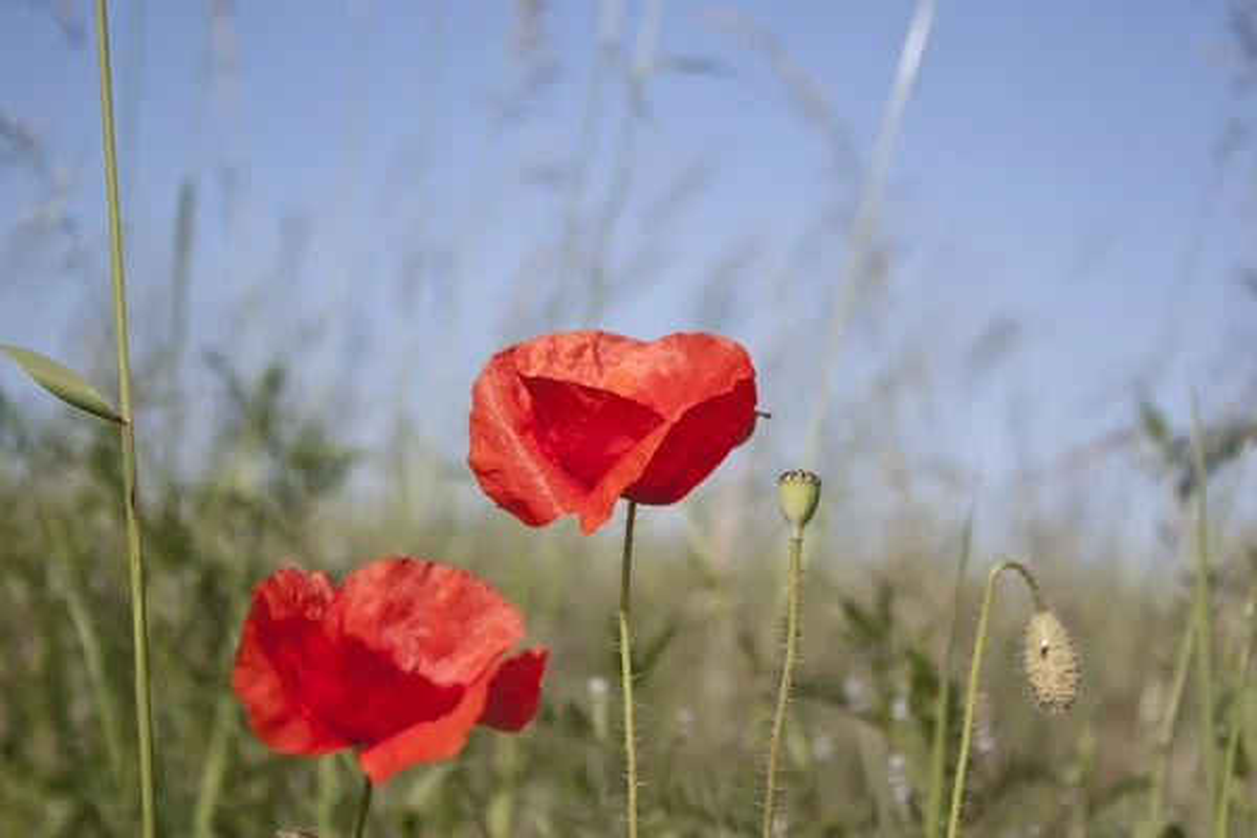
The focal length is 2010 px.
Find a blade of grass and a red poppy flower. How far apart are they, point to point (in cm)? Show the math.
Blade of grass: at (1201, 612), depth ≈ 44.2 cm
Red poppy flower: at (382, 665), depth ≈ 38.8 cm
Offset across the image ≈ 17.4 cm
Depth offset = 44.2 - 38.8 = 5.4 cm
Distance = √(offset across the image² + depth offset²) = √(17.4² + 5.4²) = 18.2 cm
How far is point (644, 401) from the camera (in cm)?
39.5
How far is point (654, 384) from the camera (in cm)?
39.5
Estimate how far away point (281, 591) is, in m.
0.387
